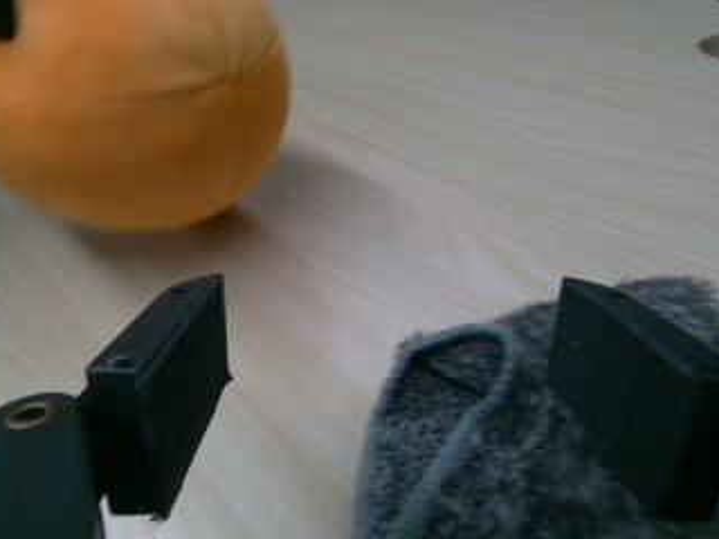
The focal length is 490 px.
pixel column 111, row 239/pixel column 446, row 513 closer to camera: Pixel column 446, row 513
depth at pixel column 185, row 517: 15 centimetres
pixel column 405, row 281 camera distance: 21 centimetres
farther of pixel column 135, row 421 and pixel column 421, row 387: Pixel column 421, row 387
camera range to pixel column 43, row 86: 16 centimetres
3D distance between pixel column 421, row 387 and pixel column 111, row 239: 19 centimetres
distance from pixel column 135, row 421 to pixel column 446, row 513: 9 centimetres
